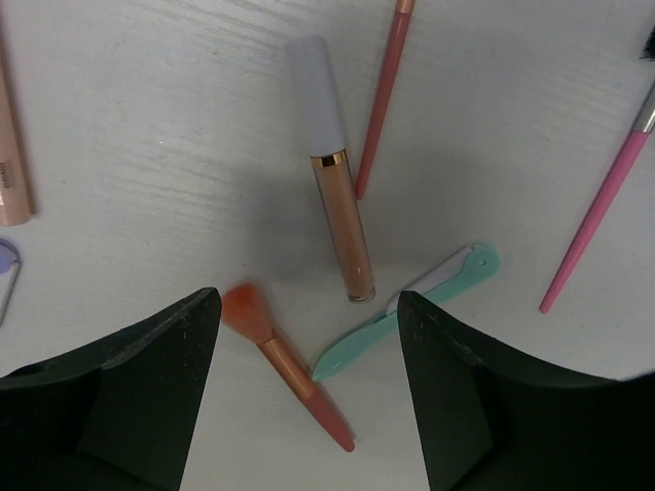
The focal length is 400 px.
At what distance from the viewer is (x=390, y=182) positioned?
15.9cm

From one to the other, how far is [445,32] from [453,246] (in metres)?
0.08

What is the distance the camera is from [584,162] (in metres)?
0.16

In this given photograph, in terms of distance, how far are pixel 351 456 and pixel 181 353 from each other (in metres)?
0.16

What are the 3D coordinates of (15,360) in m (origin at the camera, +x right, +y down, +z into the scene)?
(-0.154, 0.054, 0.198)

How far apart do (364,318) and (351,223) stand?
0.05 meters

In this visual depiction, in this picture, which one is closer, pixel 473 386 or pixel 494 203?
pixel 473 386

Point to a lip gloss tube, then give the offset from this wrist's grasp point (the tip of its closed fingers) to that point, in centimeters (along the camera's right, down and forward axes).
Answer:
(336,174), offset (1.0, -4.6, 0.0)

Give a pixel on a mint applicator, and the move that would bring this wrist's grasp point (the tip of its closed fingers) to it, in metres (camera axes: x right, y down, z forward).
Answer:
(355,345), offset (0.021, 0.028, 0.043)

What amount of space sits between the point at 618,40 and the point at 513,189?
6.0 centimetres

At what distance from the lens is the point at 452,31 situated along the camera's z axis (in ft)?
0.45

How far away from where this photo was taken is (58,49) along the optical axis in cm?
13.8

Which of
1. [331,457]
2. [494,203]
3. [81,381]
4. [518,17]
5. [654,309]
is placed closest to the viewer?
[81,381]

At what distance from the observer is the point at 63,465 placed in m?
0.07

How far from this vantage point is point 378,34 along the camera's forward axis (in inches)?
5.36

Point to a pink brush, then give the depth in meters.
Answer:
[602, 210], 0.164 meters

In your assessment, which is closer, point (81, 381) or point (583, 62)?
point (81, 381)

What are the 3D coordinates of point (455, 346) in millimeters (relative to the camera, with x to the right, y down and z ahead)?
(30, 21, 91)

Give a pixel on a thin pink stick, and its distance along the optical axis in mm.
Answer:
(384, 97), 144 mm

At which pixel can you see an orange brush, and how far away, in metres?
[285,360], 0.190 metres

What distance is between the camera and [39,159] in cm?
15.4

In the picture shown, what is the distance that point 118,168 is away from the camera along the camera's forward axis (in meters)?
0.16
